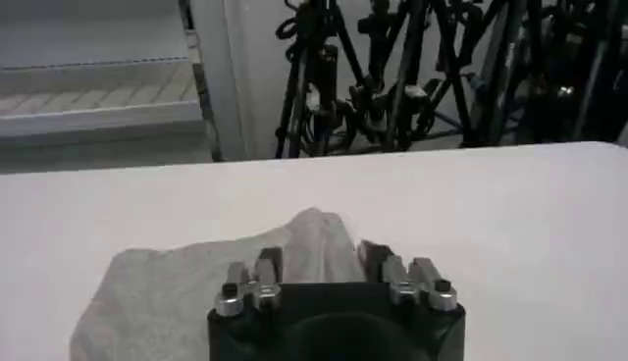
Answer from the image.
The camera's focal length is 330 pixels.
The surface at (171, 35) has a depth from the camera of 36.2in.
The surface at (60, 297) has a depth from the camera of 7.7in.
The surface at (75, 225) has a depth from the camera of 9.7in.
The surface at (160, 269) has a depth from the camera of 8.2in.
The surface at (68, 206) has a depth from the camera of 10.4in.
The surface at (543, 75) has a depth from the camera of 32.9in.
